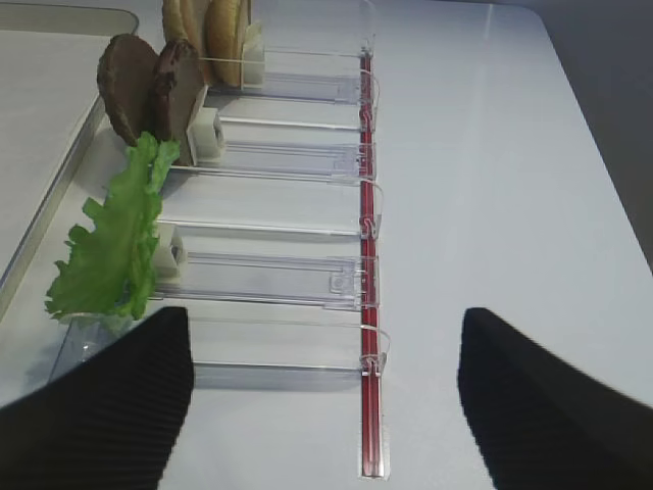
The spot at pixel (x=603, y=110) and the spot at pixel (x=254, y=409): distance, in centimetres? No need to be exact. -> approximately 64 cm
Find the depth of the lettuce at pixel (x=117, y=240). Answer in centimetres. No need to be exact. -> approximately 26 cm
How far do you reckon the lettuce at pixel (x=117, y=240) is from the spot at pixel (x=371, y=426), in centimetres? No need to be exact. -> approximately 17 cm
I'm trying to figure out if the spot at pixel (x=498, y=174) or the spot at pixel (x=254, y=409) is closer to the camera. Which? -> the spot at pixel (x=254, y=409)
